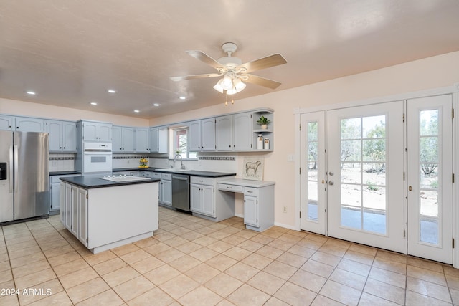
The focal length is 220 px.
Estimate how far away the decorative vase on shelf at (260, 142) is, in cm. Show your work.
Endpoints: (260, 134), (260, 149)
Real size ~ 29.0 cm
Size in the image = 149 - 134 = 15 px
Depth = focal length * real size / size in the image = 220 * 29.0 / 15 = 425.3 cm
